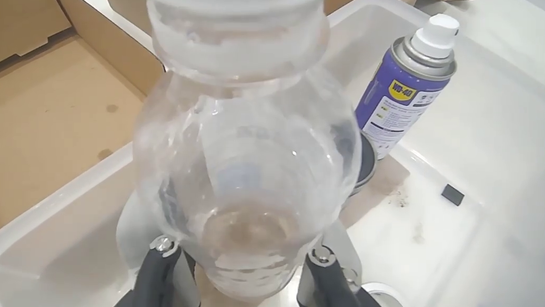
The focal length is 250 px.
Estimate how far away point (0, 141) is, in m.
0.230
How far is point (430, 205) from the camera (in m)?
0.208
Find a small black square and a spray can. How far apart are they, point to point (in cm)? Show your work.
Small black square: at (453, 195), depth ≈ 21.2 cm
Spray can: at (419, 65), depth ≈ 14.5 cm
Difference across the image ≈ 11.1 cm
Depth difference = 21.2 - 14.5 = 6.7 cm
Straight-line distance = √(difference across the image² + depth difference²) = √(11.1² + 6.7²) = 13.0 cm
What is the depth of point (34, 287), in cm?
9.9
